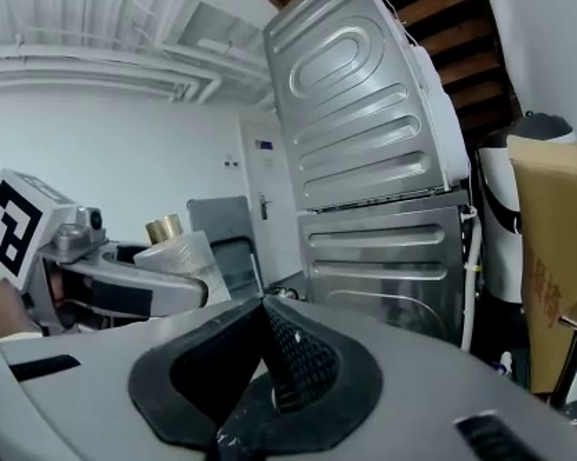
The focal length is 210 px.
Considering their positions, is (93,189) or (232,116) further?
(232,116)

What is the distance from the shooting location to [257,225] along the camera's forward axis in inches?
93.03

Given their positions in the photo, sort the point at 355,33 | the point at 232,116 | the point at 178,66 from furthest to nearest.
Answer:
the point at 232,116, the point at 178,66, the point at 355,33

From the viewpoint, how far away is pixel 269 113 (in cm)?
261.0

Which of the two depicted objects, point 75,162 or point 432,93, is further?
point 75,162

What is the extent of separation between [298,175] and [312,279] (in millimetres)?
364

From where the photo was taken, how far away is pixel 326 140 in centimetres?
59.9

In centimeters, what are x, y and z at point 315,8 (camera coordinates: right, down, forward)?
(12.2, -74.4, 47.9)

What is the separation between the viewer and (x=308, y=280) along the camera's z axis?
0.757 meters

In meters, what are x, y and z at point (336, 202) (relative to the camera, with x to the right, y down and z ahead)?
(0.144, -0.083, 0.624)

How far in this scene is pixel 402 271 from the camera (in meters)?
0.532

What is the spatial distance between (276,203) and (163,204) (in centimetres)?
137.0

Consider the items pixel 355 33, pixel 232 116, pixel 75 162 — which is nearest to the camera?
pixel 355 33

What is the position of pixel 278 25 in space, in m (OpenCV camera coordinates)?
(-0.015, -0.804, 0.590)

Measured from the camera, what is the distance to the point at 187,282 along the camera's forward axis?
0.133 meters

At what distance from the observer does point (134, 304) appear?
0.388ft

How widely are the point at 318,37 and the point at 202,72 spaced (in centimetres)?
148.3

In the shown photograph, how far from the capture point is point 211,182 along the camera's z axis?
1.977m

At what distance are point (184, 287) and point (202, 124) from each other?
227.6 cm

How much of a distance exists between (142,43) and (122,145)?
3.234ft

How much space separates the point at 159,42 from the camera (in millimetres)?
955

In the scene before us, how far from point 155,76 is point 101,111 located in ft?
1.908

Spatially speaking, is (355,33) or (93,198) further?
(93,198)
